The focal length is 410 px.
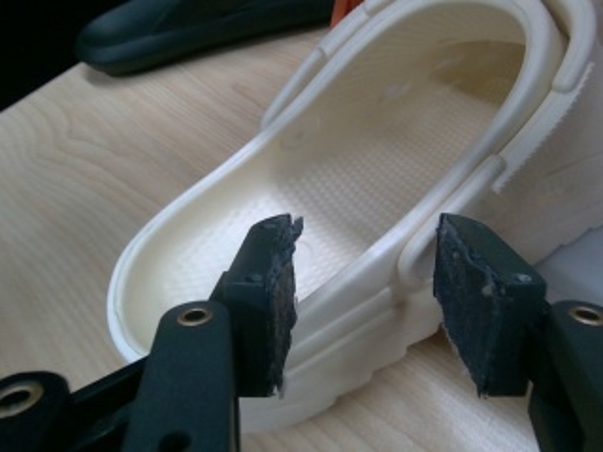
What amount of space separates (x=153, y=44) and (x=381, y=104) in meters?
0.22

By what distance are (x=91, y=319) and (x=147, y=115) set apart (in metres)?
0.16

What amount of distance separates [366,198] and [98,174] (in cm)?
18.8

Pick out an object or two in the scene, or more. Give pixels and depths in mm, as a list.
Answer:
- clog [349, 189]: 195 mm

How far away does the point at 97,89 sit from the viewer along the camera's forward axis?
346 mm

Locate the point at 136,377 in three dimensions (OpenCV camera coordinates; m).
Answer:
(-0.026, 0.025, 0.068)

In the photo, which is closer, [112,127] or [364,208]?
[364,208]

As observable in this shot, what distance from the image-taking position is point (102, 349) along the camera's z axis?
8.00 inches

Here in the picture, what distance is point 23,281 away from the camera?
0.794 feet

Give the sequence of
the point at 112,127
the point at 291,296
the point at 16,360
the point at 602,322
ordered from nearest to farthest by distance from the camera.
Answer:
the point at 602,322, the point at 291,296, the point at 16,360, the point at 112,127

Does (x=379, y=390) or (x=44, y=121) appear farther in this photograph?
(x=44, y=121)

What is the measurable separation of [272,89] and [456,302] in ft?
0.79

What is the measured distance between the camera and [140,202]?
0.841ft

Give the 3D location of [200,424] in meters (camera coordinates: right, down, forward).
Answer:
(-0.012, 0.024, 0.051)

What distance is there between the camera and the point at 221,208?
196 mm

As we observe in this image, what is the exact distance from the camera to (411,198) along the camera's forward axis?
0.606 ft

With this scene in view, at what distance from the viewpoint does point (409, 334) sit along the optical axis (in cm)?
14.1

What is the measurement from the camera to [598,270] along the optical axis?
0.506 feet
